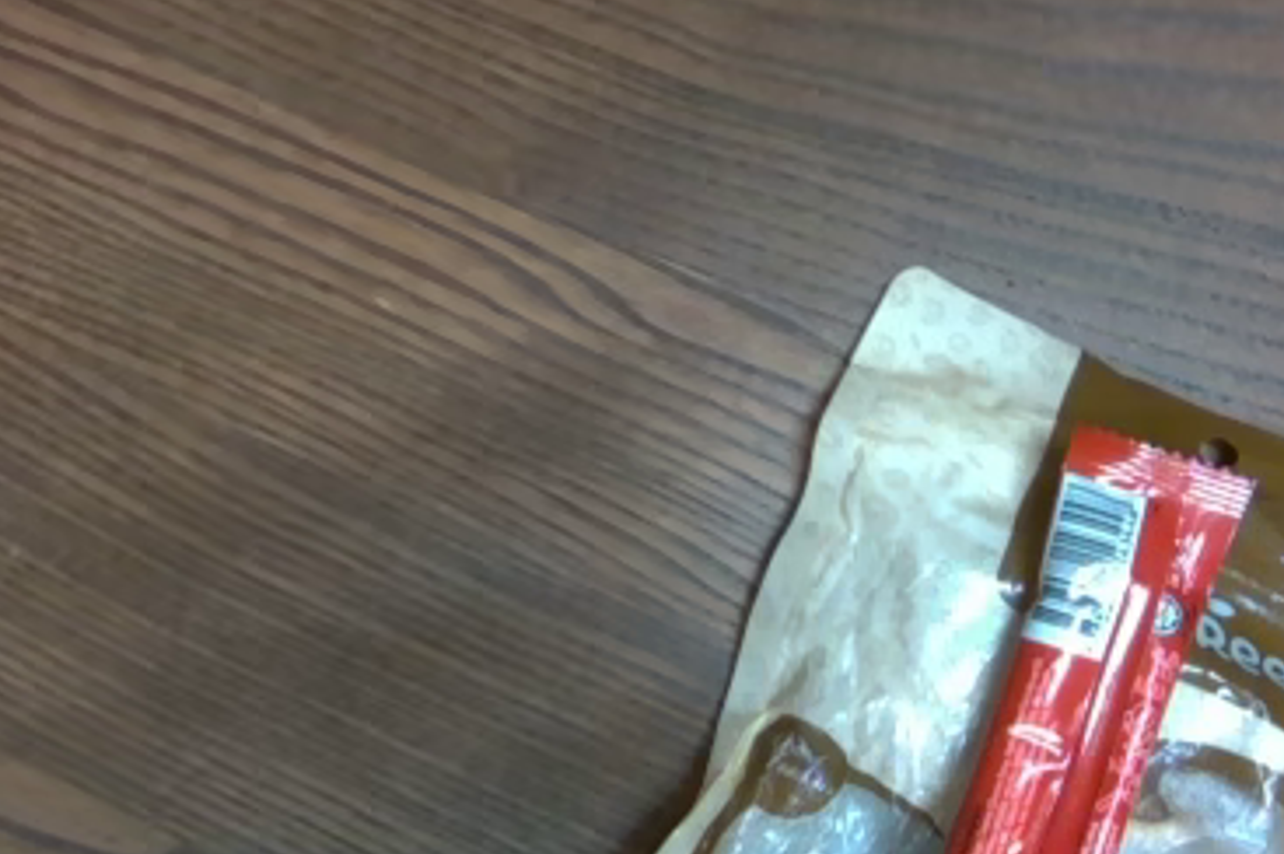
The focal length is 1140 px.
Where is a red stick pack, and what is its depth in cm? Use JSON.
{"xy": [1149, 509], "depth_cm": 21.2}
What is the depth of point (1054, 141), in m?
0.25
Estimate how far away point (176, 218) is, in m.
0.26
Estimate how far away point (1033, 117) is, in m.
0.25
